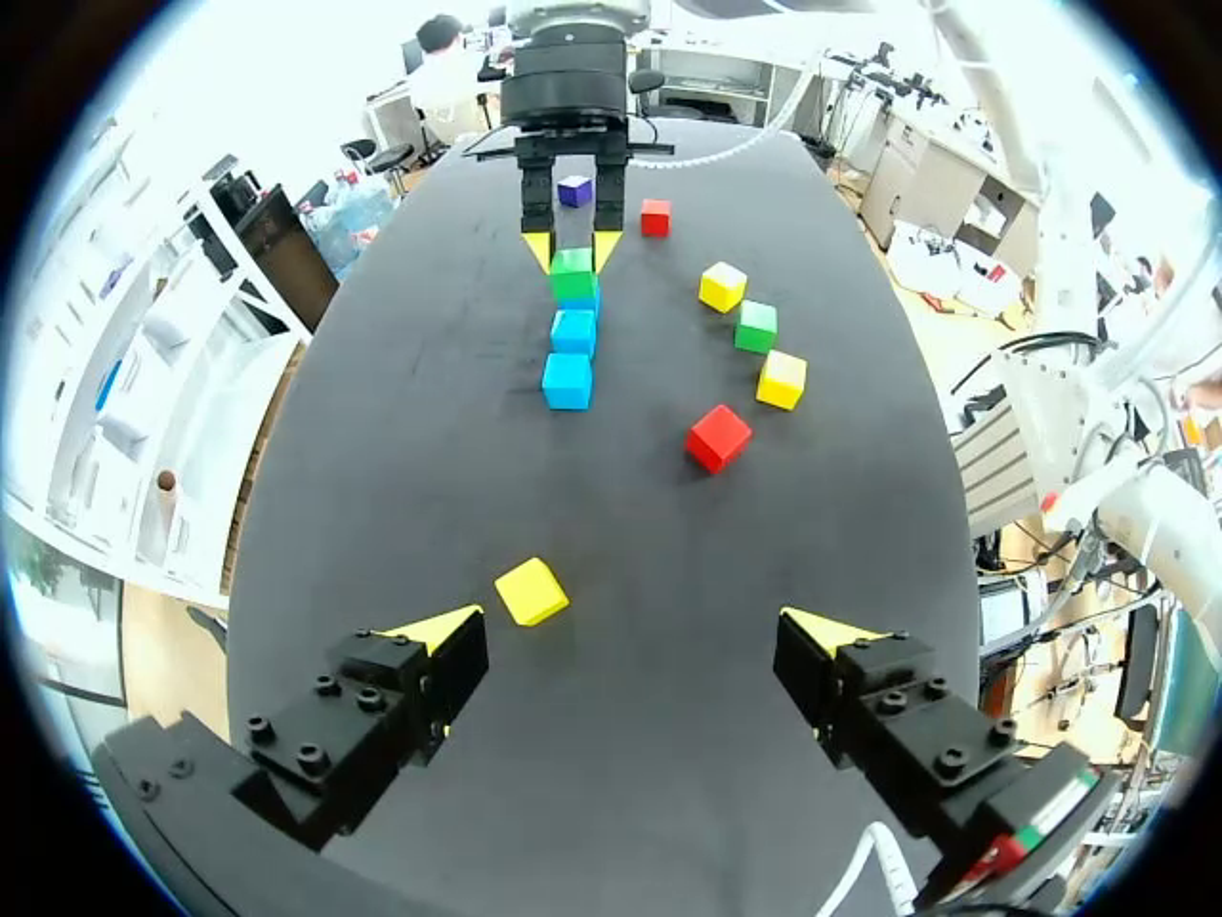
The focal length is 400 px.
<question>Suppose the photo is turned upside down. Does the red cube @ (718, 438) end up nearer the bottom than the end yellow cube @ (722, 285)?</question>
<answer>No</answer>
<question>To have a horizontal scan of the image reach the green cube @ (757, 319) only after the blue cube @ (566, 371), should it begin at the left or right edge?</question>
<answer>Left</answer>
